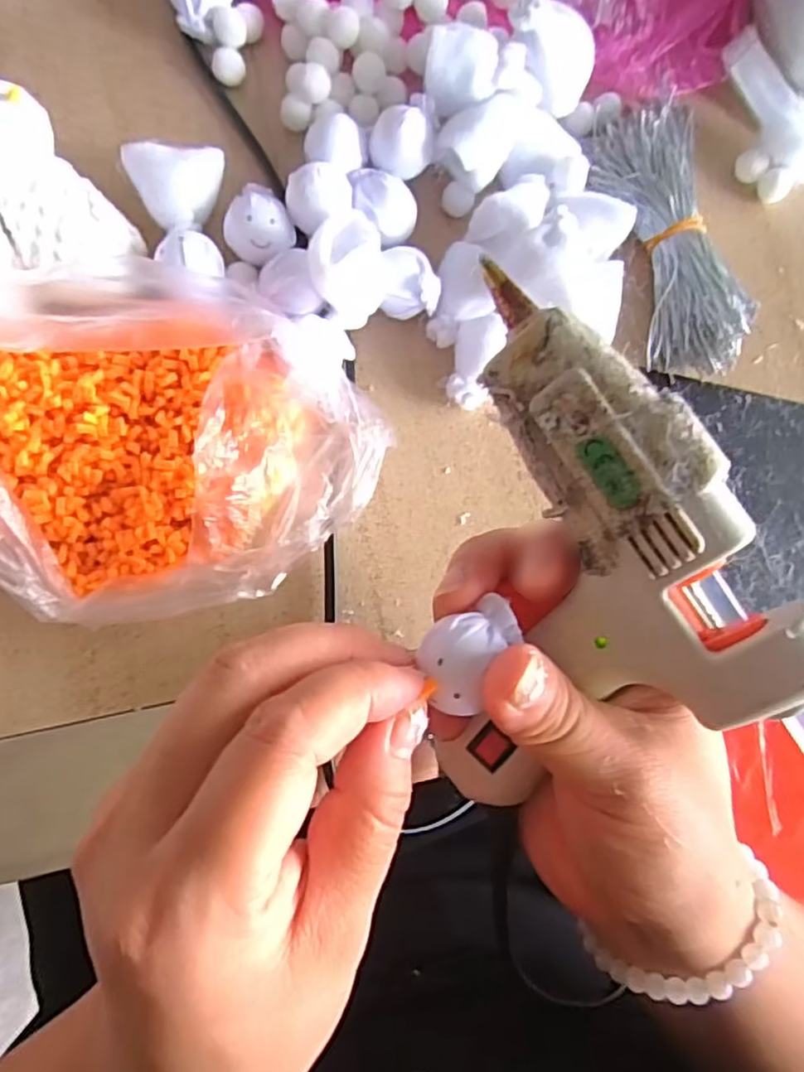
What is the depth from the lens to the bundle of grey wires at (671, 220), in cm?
27.2
